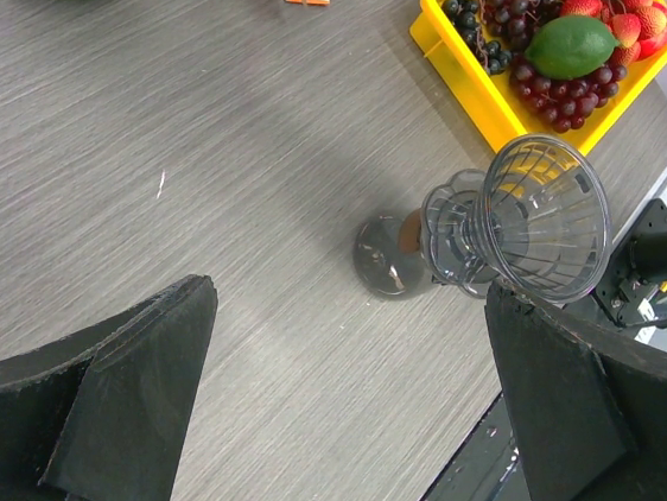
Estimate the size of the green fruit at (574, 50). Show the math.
Real size ≈ 7.1 cm
Edges: (548, 24), (594, 70)
Size in the image = √((594 - 548)² + (70 - 24)²) = 65 px
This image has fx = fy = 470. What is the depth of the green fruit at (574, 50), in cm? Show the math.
Distance from the camera = focal length × real size / size in the image = 470 × 7.1 / 65 = 51.3 cm
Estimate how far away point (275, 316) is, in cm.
41.0
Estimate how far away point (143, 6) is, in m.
0.41
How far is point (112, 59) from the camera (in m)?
0.39
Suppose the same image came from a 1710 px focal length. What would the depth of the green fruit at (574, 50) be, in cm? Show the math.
Distance from the camera = focal length × real size / size in the image = 1710 × 7.1 / 65 = 186.8 cm
